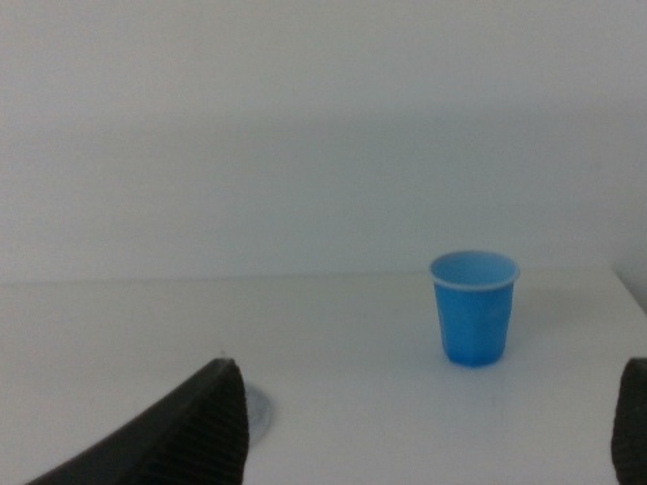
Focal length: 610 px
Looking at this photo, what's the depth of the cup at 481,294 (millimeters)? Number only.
444
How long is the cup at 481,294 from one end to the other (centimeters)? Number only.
9.3
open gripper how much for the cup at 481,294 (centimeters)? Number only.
5.5
